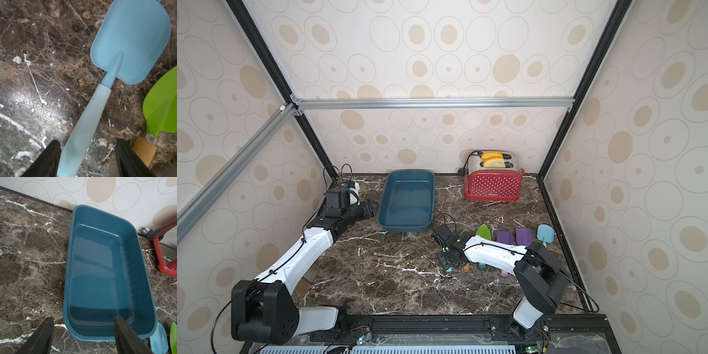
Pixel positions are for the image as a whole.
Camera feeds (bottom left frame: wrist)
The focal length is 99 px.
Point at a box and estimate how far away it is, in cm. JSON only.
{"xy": [96, 276], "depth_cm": 32.1}
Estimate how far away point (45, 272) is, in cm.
27.8
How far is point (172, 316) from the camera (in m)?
0.376
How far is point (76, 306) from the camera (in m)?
0.268
